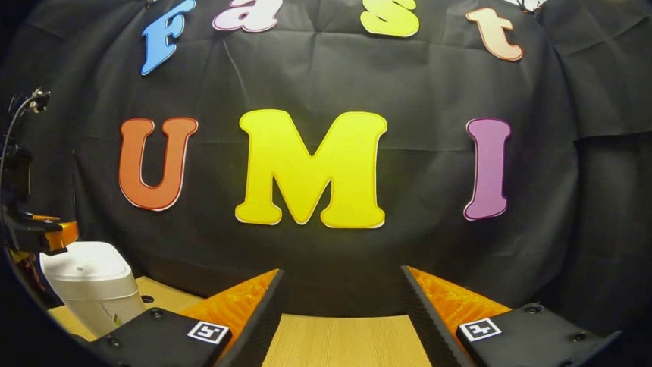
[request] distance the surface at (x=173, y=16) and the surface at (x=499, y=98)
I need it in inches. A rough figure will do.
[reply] 47
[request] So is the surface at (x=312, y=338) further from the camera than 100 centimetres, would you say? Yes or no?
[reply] no
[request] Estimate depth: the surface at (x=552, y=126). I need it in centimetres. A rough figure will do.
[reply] 54
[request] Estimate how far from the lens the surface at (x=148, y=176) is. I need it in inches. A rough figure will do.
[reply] 23
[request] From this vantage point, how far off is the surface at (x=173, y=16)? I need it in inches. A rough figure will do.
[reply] 22
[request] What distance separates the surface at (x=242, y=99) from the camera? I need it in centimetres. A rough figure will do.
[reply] 59
